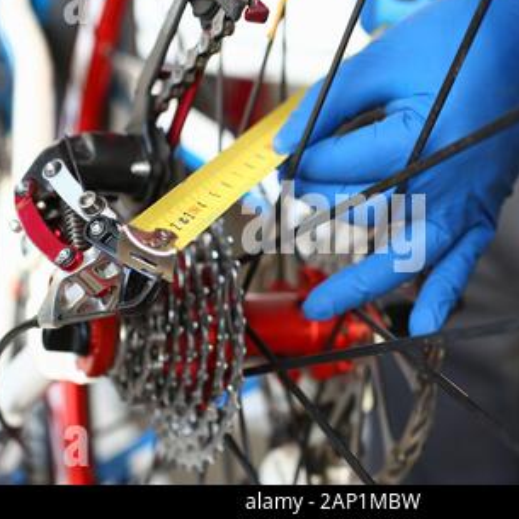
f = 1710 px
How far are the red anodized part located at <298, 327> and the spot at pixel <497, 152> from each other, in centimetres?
Around 13.0cm, point to point.
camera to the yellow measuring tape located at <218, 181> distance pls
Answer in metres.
It's 0.739m away.
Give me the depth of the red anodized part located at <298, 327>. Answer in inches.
It's about 33.2in away.
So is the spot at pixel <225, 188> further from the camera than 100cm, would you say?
Nope
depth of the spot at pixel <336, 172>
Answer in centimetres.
About 78.2cm from the camera.
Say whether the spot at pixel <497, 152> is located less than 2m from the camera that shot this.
Yep
